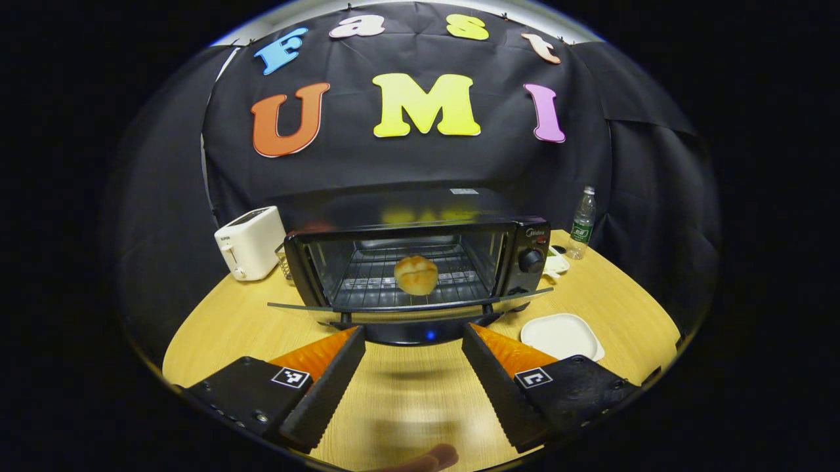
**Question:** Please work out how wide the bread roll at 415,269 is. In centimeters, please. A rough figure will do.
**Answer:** 6 centimeters

